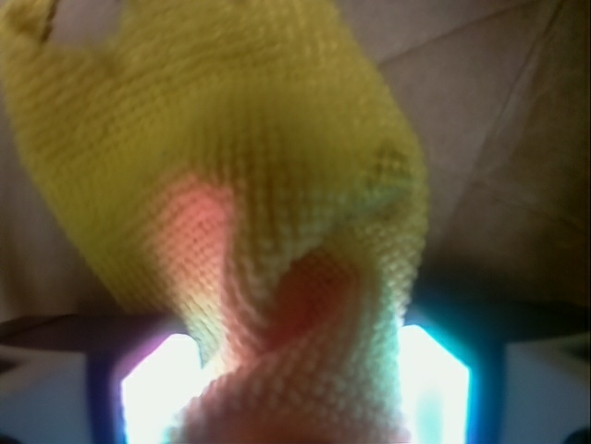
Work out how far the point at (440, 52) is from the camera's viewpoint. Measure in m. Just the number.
0.073
